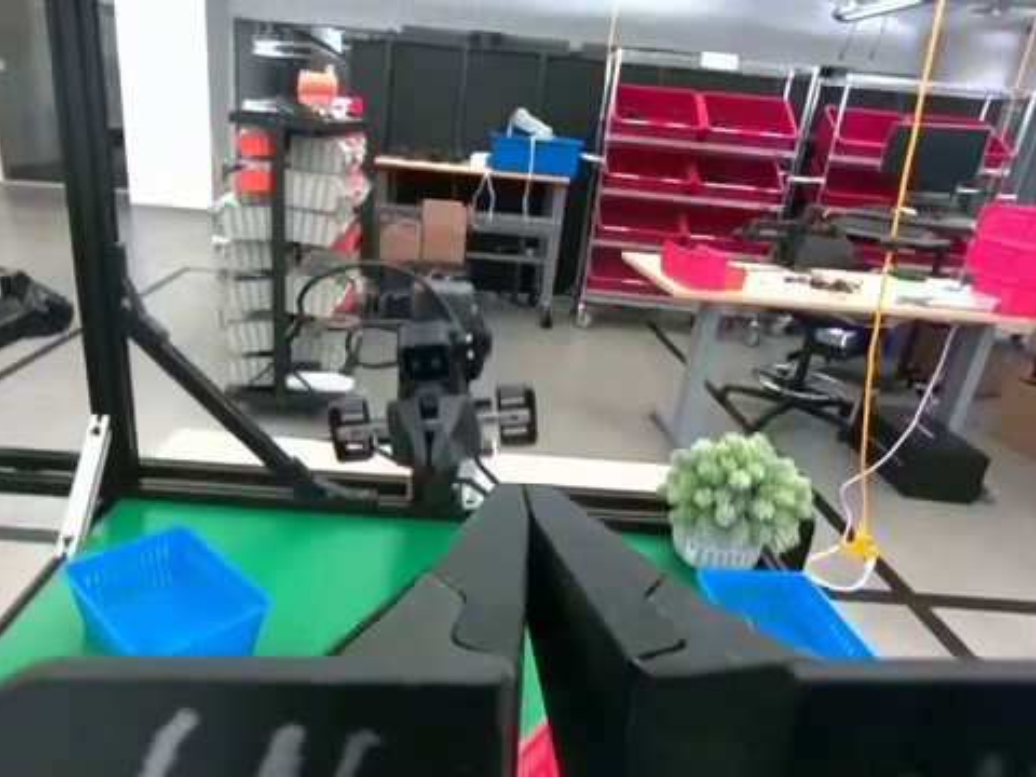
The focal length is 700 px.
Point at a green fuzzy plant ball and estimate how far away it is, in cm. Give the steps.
Position in the image: (734, 488)
Edge pixels: (670, 470), (813, 505)
Size in the image = √((813 − 670)² + (505 − 470)²) = 147 px
Physical size ≈ 14.3 cm
Depth = focal length × physical size / size in the image = 700 × 14.3 / 147 = 68.1 cm
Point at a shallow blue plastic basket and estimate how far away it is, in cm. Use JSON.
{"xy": [169, 603], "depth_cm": 62.9}
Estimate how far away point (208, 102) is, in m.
4.846
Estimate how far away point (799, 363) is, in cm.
349.1
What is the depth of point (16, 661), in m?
0.555
